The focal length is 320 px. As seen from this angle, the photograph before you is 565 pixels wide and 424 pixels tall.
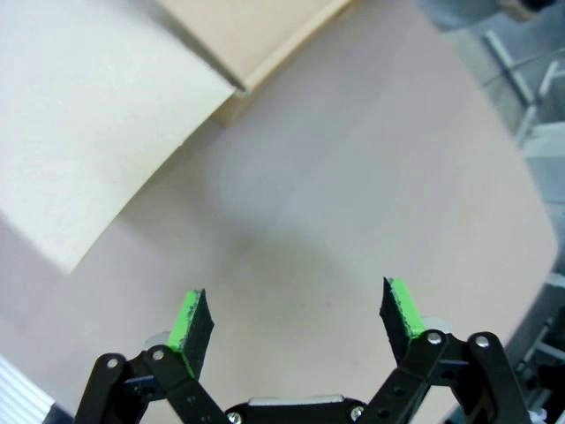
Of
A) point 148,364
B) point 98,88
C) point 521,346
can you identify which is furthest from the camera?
point 521,346

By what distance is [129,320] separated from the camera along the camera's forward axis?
10.38 inches

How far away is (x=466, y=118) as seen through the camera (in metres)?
0.32

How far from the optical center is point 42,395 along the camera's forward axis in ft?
0.81

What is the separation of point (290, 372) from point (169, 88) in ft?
0.92

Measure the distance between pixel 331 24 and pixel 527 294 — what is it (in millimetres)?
455

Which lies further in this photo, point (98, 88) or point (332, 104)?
point (332, 104)

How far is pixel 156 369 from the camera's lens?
96 millimetres

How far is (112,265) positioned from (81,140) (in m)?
0.16

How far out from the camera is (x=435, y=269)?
328 mm

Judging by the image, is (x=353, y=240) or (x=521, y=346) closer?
(x=353, y=240)

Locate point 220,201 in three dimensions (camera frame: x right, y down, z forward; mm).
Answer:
(-53, -14, 270)

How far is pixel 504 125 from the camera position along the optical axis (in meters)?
0.33

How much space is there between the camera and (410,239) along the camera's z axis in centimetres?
31.6

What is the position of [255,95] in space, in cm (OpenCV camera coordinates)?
(-2.4, -10.6, 26.5)

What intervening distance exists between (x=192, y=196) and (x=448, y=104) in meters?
0.28

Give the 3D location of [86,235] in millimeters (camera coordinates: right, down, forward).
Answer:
(-85, 7, 122)

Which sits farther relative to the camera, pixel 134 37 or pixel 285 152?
pixel 285 152

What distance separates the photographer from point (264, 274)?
28.6 cm

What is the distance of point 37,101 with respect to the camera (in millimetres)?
116

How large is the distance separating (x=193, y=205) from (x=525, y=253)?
0.44m

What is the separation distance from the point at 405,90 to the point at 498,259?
9.68 inches

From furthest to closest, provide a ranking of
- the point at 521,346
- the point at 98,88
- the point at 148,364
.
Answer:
the point at 521,346
the point at 98,88
the point at 148,364
